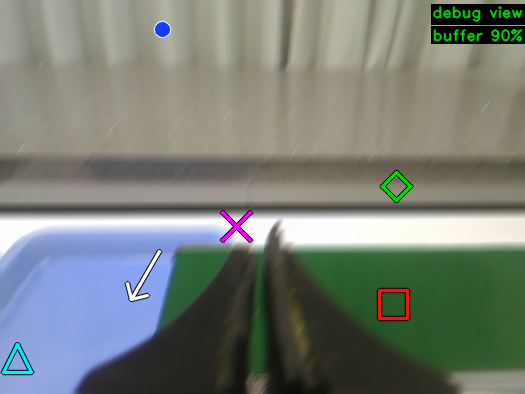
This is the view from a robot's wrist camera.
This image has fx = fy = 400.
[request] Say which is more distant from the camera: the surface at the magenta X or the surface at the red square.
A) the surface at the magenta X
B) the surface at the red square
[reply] A
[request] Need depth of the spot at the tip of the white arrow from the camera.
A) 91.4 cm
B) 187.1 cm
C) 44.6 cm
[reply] C
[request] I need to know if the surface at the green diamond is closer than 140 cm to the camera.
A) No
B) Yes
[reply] B
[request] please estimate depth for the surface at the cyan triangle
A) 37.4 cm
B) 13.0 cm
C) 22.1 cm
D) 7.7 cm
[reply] A
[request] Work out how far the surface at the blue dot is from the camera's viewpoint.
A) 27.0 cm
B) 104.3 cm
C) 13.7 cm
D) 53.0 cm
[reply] B
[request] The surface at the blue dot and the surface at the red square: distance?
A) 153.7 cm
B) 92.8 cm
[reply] B
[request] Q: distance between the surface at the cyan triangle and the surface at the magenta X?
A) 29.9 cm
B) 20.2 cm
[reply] A
